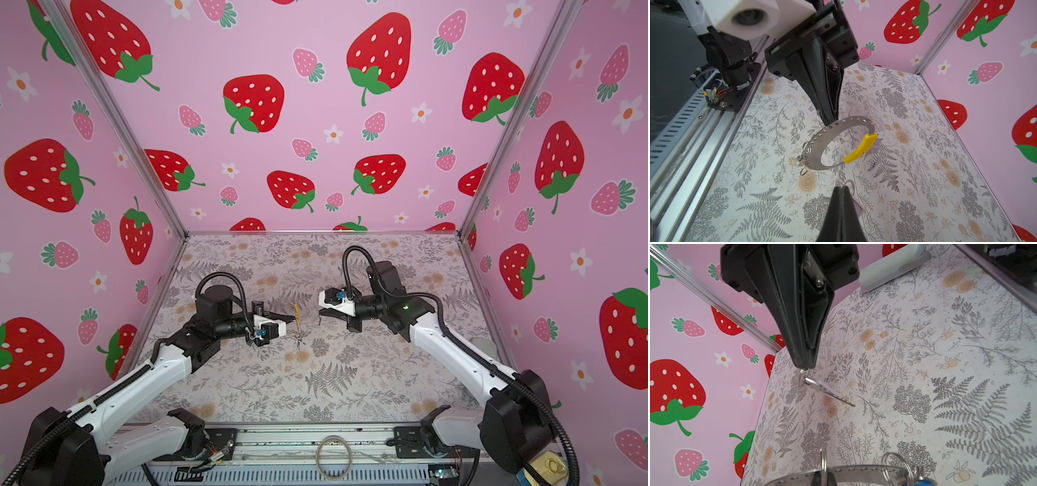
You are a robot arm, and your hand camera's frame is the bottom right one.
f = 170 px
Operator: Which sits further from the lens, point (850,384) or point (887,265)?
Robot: point (887,265)
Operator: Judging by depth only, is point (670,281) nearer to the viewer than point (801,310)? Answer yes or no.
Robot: no
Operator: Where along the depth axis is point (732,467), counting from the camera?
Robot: 499 mm
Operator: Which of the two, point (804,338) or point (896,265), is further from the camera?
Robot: point (896,265)
